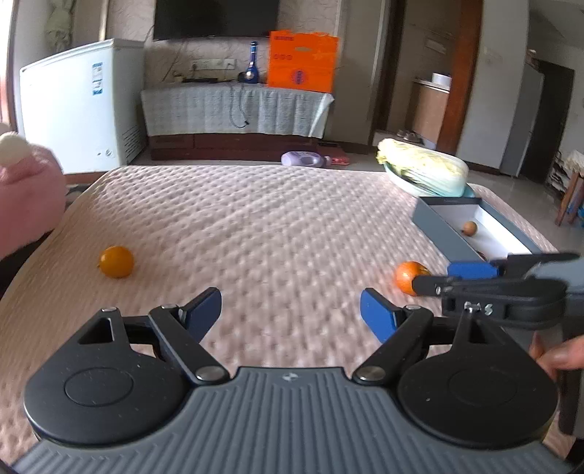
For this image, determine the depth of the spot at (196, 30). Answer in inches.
58.5
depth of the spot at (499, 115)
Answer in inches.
83.2
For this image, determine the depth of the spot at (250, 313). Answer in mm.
234
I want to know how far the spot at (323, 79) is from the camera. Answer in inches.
59.3
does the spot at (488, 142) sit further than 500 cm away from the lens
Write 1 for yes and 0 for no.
0
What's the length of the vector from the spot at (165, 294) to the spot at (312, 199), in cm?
26.4
